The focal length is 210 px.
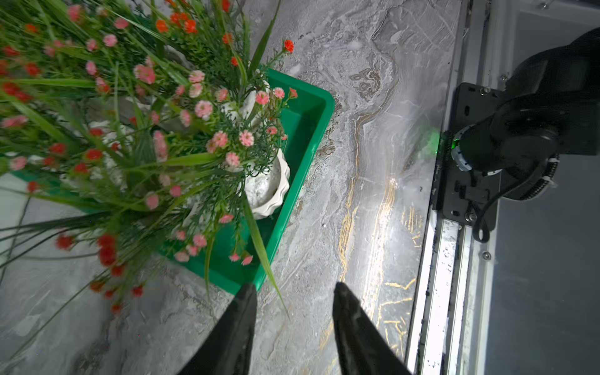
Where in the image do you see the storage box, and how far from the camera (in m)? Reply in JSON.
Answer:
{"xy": [305, 129], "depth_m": 0.314}

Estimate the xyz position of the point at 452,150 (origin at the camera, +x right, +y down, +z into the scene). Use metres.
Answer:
(0.221, -0.036, 0.297)

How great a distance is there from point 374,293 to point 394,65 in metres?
0.322

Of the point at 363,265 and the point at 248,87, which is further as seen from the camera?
the point at 363,265

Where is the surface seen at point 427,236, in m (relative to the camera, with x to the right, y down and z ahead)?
(0.180, 0.075, 0.288)

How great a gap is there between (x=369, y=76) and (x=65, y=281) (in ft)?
1.703

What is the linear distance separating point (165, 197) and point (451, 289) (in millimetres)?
345

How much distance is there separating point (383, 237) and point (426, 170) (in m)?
0.111

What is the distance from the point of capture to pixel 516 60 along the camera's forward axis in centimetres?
33.3

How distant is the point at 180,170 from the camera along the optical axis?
0.151m

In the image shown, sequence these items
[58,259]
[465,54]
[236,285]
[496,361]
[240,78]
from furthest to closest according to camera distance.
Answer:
1. [465,54]
2. [58,259]
3. [496,361]
4. [236,285]
5. [240,78]

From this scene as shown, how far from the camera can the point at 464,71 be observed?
1.087ft

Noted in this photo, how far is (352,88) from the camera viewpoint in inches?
13.01

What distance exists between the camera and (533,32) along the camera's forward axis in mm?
342

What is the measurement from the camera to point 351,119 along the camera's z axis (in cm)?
32.1

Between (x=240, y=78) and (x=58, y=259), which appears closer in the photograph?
(x=240, y=78)

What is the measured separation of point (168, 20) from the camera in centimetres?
18.3

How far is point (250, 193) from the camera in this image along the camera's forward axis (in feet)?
0.757
